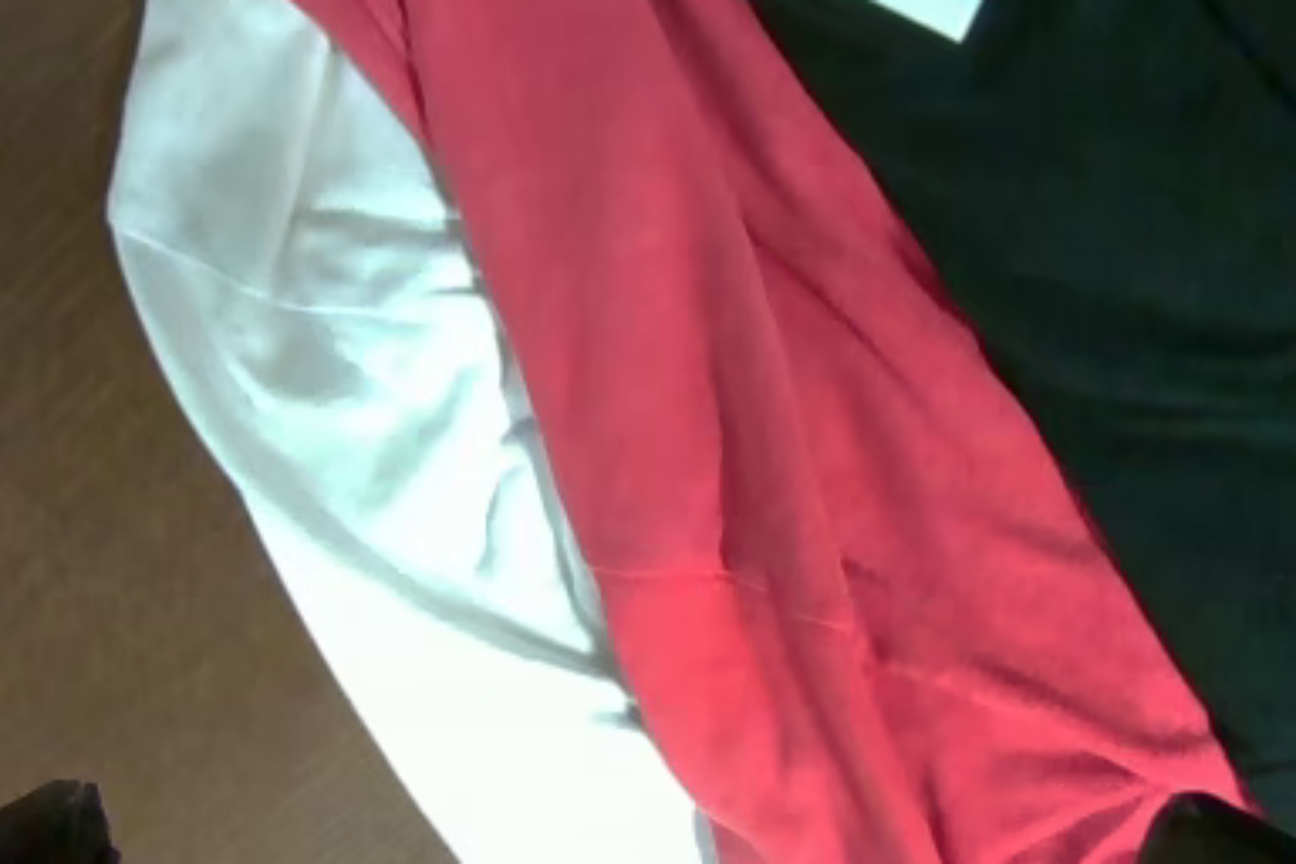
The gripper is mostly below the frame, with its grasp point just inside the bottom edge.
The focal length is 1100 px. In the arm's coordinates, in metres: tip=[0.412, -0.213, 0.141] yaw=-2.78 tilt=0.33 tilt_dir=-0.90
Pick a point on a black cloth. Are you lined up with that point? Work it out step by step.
Black cloth: pixel (1290, 163)
Where the gripper would land: (693, 543)
Error right in the picture ~ 0.108 m
Error up in the picture ~ 0.074 m
Picture right, in the arm's axes = (cos(yaw), sin(yaw)) = (cos(-2.78), sin(-2.78)) = (-0.935, -0.354)
Picture up, in the arm's axes = (-sin(yaw), cos(yaw)) = (0.354, -0.935)
Move = error right * picture right + error up * picture up = 0.108 * (-0.935, -0.354) + 0.074 * (0.354, -0.935) = (-0.075, -0.107) m
New position = tip + move = (0.412, -0.213) + (-0.075, -0.107) = (0.337, -0.320) m
Length of the move = sqrt((-0.075)**2 + (-0.107)**2) = 0.131 m
Lined up (within 0.02 m)? 0.131 >= 0.02, so no
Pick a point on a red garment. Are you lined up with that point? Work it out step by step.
Red garment: pixel (923, 717)
Where the gripper would land: (693, 543)
Error right in the picture ~ 0.048 m
Error up in the picture ~ -0.036 m
Picture right, in the arm's axes = (cos(yaw), sin(yaw)) = (cos(-2.78), sin(-2.78)) = (-0.935, -0.354)
Picture up, in the arm's axes = (-sin(yaw), cos(yaw)) = (0.354, -0.935)
Move = error right * picture right + error up * picture up = 0.048 * (-0.935, -0.354) + (-0.036) * (0.354, -0.935) = (-0.058, 0.017) m
New position = tip + move = (0.412, -0.213) + (-0.058, 0.017) = (0.354, -0.196) m
Length of the move = sqrt((-0.058)**2 + 0.017**2) = 0.060 m
Lined up (within 0.02 m)? 0.060 >= 0.02, so no
